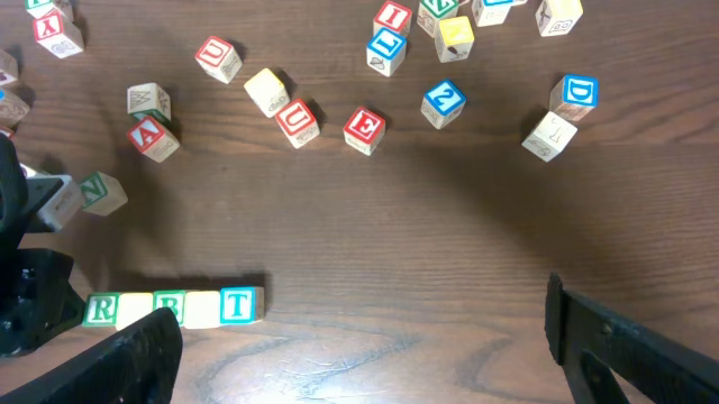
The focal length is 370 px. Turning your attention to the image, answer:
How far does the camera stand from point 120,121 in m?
0.390

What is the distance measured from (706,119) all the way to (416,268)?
329 mm

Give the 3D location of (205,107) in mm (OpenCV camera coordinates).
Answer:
(-162, -100, 390)

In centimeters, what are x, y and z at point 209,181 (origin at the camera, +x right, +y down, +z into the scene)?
(-14.9, -2.0, 36.9)

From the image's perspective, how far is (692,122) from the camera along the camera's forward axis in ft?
1.189

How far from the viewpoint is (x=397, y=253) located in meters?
0.343

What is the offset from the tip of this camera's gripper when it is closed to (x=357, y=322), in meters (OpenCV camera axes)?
(0.002, 0.076, 0.235)

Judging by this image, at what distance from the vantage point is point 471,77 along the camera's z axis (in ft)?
1.262

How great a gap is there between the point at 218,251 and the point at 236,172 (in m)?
0.081

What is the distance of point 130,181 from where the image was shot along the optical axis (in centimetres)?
37.3

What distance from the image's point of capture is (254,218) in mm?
358

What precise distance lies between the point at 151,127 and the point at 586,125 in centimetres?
43.4

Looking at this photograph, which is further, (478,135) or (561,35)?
(561,35)

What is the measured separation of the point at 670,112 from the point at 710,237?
127 mm

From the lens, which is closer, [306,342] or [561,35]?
[306,342]

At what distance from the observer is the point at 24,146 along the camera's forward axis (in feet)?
1.275

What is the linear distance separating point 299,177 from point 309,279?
0.101 meters

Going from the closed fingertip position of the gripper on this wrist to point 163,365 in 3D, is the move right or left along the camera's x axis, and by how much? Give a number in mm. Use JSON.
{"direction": "left", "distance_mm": 46}

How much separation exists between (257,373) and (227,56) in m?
0.307

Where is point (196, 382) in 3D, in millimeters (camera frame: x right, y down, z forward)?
(-143, 163, 324)

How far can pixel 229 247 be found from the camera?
0.352 meters

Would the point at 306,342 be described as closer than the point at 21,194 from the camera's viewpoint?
No

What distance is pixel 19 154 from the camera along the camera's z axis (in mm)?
386

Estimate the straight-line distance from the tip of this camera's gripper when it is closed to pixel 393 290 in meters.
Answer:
0.248

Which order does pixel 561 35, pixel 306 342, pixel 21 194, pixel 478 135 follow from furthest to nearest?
pixel 561 35, pixel 478 135, pixel 306 342, pixel 21 194

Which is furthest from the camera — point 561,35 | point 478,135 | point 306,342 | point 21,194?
point 561,35

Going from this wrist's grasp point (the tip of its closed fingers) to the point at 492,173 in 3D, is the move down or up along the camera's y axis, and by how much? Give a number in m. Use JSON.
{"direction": "up", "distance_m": 0.062}
